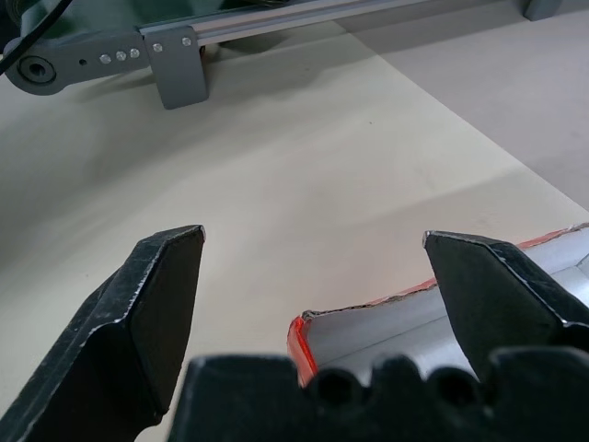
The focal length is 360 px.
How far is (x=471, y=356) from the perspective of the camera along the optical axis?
8.2 cm

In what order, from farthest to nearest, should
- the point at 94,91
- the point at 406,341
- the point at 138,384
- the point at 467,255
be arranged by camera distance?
the point at 94,91, the point at 406,341, the point at 467,255, the point at 138,384

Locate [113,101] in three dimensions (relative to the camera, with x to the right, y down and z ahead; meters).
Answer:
(-0.157, -0.105, 0.320)

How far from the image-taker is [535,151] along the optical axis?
303mm

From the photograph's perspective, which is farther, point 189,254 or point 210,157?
point 210,157

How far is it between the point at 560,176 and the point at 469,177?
78 mm

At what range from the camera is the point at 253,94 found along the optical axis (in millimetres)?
335

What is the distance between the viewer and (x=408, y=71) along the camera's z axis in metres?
0.37

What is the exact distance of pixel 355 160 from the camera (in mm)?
286

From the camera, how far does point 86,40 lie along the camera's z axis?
9.76 inches

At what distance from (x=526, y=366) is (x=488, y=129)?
0.32m

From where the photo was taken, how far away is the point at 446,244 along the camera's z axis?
0.10m

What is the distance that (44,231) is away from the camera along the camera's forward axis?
0.23 meters

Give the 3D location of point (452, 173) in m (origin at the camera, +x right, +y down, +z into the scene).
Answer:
(0.126, -0.036, 0.281)

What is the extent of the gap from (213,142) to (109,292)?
0.25m

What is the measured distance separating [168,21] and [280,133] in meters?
0.12

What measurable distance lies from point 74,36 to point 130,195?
116 millimetres

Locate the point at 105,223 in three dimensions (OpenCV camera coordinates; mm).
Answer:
(-123, 2, 241)

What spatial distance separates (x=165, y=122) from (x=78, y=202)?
0.325ft

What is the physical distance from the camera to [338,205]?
10.06 inches

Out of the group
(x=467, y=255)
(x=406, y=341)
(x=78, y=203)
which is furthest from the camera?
(x=78, y=203)

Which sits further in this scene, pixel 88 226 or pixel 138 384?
pixel 88 226
